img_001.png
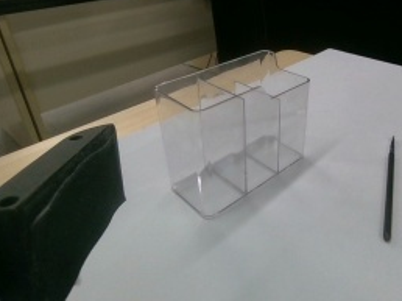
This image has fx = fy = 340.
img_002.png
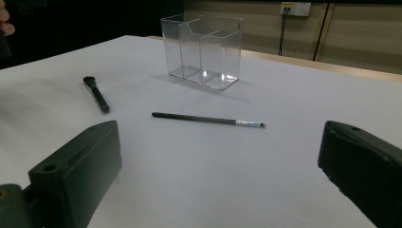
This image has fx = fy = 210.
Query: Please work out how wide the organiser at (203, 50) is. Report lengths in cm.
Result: About 13.6 centimeters
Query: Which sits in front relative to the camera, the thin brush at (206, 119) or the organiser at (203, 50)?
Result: The thin brush
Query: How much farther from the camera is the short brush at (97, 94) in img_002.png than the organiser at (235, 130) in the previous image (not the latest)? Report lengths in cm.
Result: 6.9 centimeters
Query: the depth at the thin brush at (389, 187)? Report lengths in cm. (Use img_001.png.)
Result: About 29.8 centimeters
